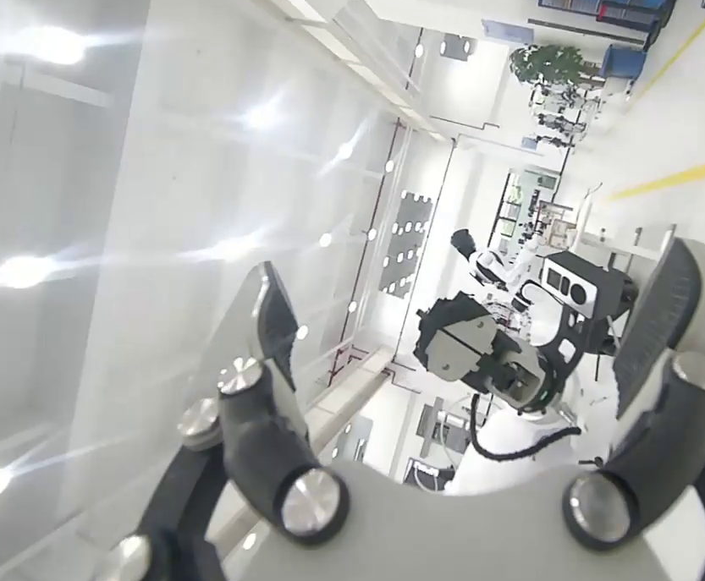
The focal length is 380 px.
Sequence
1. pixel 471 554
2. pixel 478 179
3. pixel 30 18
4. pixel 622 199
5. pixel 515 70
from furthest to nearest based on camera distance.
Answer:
pixel 478 179 → pixel 515 70 → pixel 30 18 → pixel 622 199 → pixel 471 554

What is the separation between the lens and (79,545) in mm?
5469

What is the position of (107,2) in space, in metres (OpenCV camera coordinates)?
(-2.256, -2.810, 4.066)

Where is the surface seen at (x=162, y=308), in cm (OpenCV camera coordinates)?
(-205.6, 13.3, 522.8)

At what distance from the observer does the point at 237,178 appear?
5.433 m

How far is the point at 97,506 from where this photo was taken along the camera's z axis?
5442 millimetres

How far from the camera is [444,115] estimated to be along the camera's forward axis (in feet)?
22.961

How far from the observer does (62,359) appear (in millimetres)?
4797

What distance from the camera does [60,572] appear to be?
17.821 feet

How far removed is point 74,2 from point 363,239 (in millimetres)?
5009

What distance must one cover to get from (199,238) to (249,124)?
63.65 inches

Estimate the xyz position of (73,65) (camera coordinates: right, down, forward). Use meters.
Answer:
(-2.469, -2.132, 4.089)

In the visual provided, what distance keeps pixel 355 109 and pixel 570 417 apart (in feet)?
23.668

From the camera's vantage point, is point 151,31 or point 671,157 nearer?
point 671,157

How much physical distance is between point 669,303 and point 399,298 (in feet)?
25.619

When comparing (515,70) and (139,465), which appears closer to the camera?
(515,70)

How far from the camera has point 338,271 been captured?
7492 mm

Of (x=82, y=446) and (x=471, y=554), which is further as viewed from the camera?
(x=82, y=446)

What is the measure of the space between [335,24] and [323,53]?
691 mm

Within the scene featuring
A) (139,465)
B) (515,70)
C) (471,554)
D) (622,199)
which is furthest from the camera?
(139,465)

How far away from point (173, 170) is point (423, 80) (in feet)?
16.052

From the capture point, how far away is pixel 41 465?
4.842 metres

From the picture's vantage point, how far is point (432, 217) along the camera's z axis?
7.367 m
